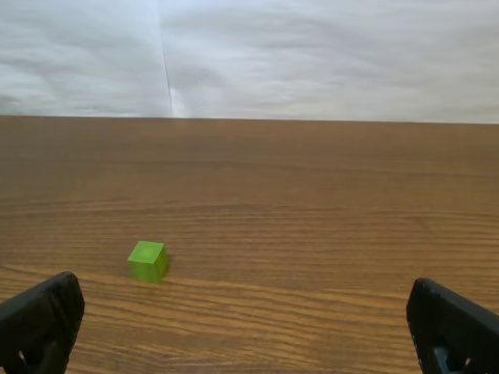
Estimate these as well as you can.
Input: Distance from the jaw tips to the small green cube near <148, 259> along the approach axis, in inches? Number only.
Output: 6.8
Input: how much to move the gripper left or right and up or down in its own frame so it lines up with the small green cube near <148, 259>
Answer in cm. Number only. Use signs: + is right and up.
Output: [-9.1, -13.1]
